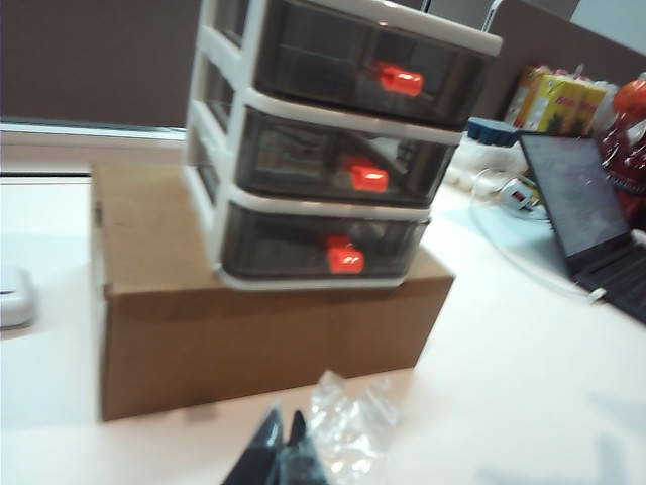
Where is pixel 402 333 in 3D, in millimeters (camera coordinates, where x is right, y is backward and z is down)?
(55, -356, 70)

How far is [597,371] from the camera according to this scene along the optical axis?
449mm

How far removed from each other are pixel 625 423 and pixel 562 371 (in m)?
0.064

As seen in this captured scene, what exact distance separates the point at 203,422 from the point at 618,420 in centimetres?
34.2

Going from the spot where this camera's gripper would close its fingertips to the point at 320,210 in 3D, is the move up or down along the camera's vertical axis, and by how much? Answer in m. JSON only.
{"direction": "up", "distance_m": 0.057}

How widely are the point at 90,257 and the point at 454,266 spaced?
1.325ft

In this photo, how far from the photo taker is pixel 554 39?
3.235ft

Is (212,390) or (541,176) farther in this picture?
(541,176)

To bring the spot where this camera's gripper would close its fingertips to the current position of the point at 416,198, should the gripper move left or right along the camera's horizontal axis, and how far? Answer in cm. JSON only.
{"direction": "right", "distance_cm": 6.3}

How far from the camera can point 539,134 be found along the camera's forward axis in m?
0.681

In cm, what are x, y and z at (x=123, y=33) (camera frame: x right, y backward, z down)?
(-26.3, -58.3, -26.5)

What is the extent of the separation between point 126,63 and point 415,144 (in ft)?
1.619

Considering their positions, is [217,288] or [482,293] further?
[482,293]

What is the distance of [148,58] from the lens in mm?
613

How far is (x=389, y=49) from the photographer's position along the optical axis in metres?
0.233

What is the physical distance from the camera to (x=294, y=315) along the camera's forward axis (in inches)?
11.73

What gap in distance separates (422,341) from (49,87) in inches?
21.44

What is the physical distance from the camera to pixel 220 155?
263 mm

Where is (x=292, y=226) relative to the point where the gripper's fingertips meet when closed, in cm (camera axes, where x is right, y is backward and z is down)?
(-1.3, -16.3, -4.7)

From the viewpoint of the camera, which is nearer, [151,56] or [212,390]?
[212,390]

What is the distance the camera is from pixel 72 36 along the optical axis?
55.7 centimetres

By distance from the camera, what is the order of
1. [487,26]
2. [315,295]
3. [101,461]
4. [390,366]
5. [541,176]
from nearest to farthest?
[101,461] → [315,295] → [390,366] → [541,176] → [487,26]

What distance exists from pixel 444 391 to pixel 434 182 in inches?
6.89

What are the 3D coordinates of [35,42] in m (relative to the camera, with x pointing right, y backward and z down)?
(-0.349, -0.541, -0.237)

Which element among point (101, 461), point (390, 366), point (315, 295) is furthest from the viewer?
point (390, 366)

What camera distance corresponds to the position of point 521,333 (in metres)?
0.474

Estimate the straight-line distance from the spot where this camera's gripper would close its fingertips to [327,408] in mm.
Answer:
236
